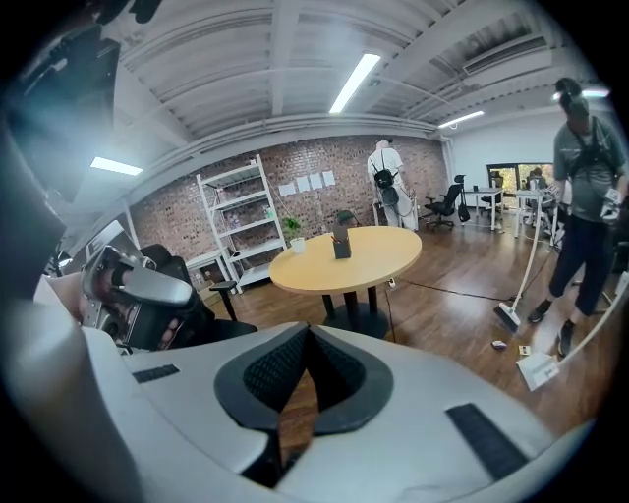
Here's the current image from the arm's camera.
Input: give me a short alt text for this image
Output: Fisheye view from a gripper of an office where one person sweeps the floor and another stands near the far wall.
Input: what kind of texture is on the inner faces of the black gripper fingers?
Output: They have a fine, mesh-like textured pattern.
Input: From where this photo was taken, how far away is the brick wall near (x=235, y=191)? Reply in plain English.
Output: I'd estimate 2.37 metres.
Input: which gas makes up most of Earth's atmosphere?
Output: Nitrogen
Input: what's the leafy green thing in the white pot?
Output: It's a small potted plant.
